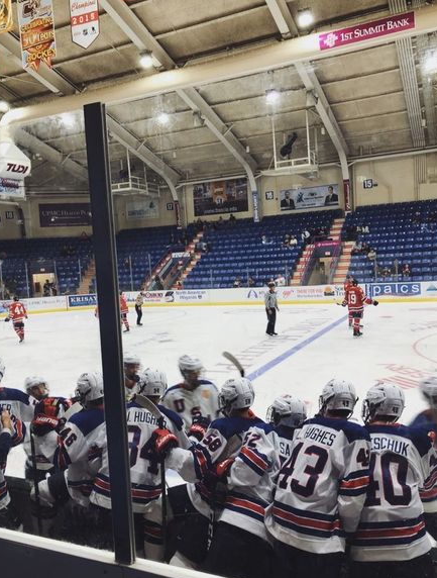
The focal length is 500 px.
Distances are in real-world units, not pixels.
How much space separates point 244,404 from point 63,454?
758 mm

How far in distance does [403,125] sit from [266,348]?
12.0 ft

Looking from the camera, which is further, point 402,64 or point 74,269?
point 402,64

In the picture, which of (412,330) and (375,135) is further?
(412,330)

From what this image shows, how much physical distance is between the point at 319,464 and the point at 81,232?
3.19 ft

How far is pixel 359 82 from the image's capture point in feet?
16.5

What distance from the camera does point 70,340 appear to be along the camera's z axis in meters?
4.32

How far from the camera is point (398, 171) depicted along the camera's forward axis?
12.5 feet

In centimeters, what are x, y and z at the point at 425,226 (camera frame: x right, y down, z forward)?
(195, -58, 474)

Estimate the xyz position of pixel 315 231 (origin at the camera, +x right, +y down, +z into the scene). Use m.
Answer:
(0.67, -0.39, 3.47)

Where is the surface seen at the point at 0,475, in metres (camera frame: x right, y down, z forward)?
(-0.93, 0.80, 2.12)

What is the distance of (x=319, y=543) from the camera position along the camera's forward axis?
4.83 ft

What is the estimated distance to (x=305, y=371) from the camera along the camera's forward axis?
520cm

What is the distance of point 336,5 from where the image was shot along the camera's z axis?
3869 mm

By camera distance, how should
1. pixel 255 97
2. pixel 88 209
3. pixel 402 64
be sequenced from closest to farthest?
1. pixel 88 209
2. pixel 402 64
3. pixel 255 97

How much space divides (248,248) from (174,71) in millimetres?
3301

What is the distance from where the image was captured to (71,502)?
1.96 metres

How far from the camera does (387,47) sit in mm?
2660

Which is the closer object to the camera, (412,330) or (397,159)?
(397,159)

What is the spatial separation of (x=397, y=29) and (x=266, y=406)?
280cm

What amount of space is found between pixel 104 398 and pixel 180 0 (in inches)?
180

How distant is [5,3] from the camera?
10.4 feet

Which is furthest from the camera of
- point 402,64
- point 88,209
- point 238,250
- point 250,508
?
point 238,250
